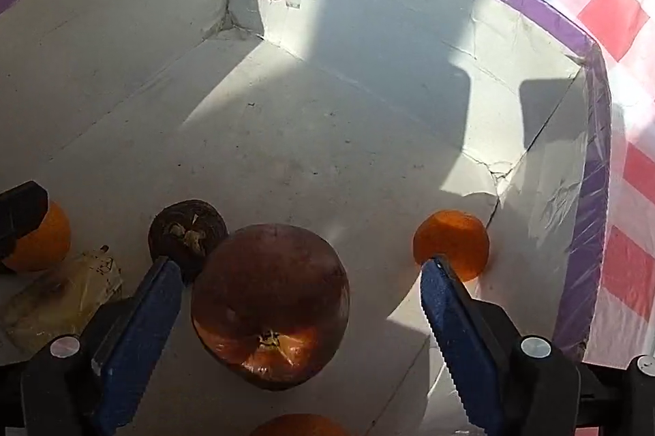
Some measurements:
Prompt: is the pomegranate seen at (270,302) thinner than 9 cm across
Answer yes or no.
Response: yes

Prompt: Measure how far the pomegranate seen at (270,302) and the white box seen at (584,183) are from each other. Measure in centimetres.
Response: about 11.9 cm

